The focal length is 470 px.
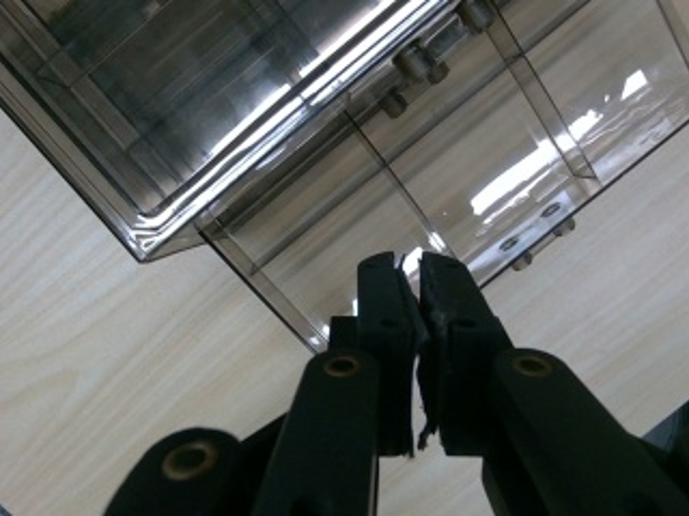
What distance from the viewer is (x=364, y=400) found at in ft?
0.211

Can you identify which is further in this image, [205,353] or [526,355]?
[205,353]

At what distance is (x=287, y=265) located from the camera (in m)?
0.245

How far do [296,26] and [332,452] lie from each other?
0.722ft

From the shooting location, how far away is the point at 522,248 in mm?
206

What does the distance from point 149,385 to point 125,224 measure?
0.465 ft

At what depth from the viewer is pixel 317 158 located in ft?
0.783

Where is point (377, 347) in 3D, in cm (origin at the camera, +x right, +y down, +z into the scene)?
(0.6, 1.5, 8.0)

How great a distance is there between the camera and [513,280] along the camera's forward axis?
0.816ft

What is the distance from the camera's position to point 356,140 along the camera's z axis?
238 millimetres

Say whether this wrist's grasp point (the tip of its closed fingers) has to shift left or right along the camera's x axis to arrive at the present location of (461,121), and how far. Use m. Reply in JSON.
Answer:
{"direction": "right", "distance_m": 0.045}

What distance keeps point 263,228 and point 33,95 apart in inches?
4.74

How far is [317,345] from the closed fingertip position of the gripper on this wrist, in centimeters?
14.5

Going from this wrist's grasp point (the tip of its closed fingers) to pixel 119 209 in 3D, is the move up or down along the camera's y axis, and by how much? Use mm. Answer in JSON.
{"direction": "up", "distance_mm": 22}

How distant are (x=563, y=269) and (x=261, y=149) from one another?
18.6 cm

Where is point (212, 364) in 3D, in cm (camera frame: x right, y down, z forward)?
(-6.9, 5.6, 25.0)

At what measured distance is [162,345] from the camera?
0.816 feet

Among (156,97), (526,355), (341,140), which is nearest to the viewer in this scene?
(526,355)

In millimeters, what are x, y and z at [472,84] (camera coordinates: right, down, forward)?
(66, -89, 236)

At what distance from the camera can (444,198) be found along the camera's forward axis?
0.243m

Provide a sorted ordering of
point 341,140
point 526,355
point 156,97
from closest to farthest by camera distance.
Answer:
1. point 526,355
2. point 156,97
3. point 341,140

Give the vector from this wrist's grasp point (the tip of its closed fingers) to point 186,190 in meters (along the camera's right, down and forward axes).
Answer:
(-0.062, -0.027, 0.025)

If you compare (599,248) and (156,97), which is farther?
(599,248)

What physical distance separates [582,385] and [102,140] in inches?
6.10

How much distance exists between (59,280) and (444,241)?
0.199 m

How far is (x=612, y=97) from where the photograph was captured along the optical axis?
238 millimetres

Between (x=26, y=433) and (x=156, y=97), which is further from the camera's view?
(x=26, y=433)
